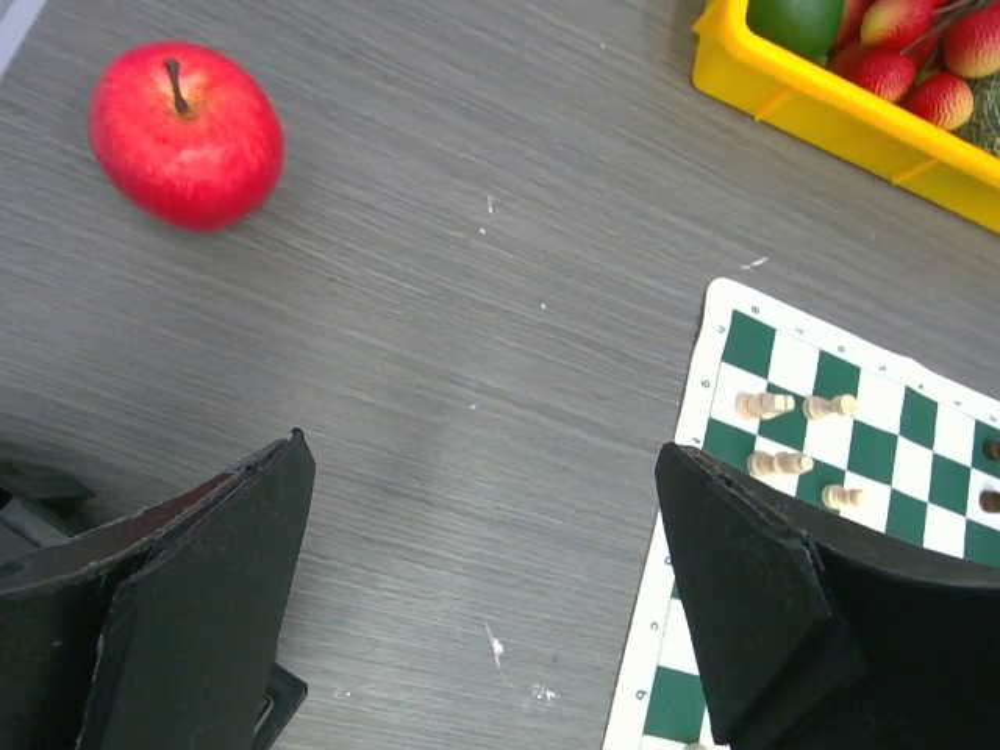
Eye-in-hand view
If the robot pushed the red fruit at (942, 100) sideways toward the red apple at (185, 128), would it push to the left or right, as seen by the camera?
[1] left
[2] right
1

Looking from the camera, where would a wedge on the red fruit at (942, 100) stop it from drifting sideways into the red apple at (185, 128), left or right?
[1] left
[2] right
1

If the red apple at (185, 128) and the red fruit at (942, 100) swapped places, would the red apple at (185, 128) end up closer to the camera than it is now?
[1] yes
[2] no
2

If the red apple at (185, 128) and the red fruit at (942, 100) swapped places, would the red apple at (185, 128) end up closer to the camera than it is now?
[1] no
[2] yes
1

